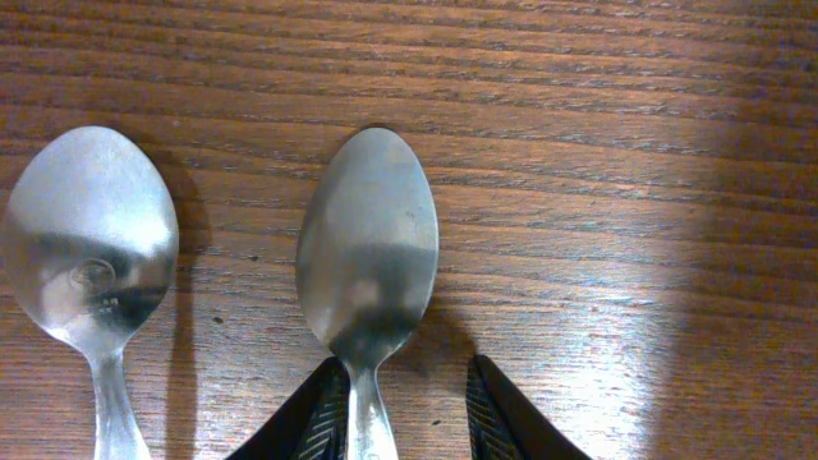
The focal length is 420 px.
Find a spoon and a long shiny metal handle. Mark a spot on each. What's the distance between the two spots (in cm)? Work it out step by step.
Spoon: at (367, 238), depth ≈ 8.3 cm
Long shiny metal handle: at (120, 442), depth ≈ 8.5 cm
Difference in the image plane ≈ 6.6 cm
Depth difference = 8.5 − 8.3 = 0.2 cm
Total distance = √(difference in the image plane² + depth difference²) = √(6.6² + 0.2²) = 6.6 cm
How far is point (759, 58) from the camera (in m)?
0.08
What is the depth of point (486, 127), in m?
0.08
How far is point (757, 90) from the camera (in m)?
0.08
